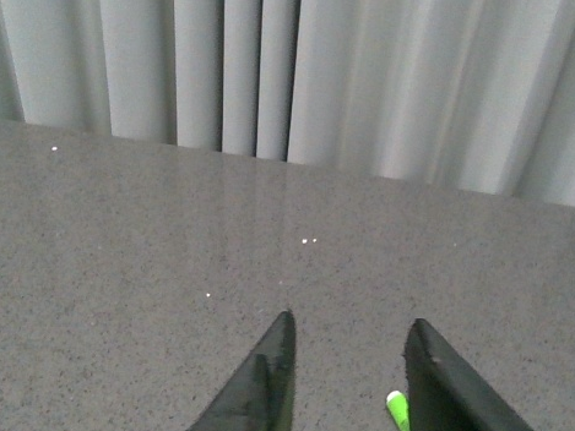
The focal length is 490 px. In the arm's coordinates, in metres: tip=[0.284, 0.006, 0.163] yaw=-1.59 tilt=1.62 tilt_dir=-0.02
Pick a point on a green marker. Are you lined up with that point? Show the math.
Green marker: pixel (395, 401)
Spot straight below the gripper: below the picture
Error right in the picture: about 0.072 m
Error up in the picture: about 0.178 m
Picture right, in the arm's axes = (cos(yaw), sin(yaw)) = (cos(-1.59), sin(-1.59)) = (-0.019, -1.000)
Picture up, in the arm's axes = (-sin(yaw), cos(yaw)) = (1.000, -0.019)
Move = error right * picture right + error up * picture up = 0.072 * (-0.019, -1.000) + 0.178 * (1.000, -0.019) = (0.177, -0.075) m
Target = tip + move = (0.284, 0.006) + (0.177, -0.075) = (0.461, -0.069) m
Length of the move = sqrt(0.177^2 + (-0.075)^2) = 0.192 m
Lined up (within 0.02 m)? 0.192 >= 0.02, so no
